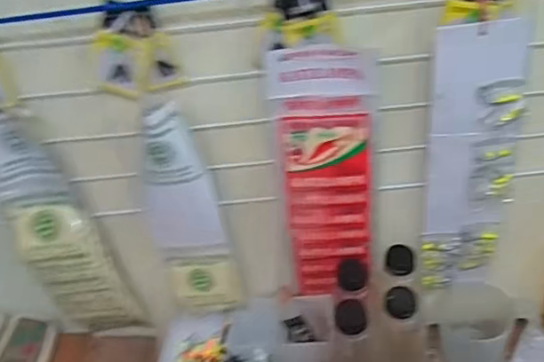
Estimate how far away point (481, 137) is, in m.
0.675
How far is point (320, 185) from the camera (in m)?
0.684
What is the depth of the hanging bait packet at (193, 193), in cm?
71.5
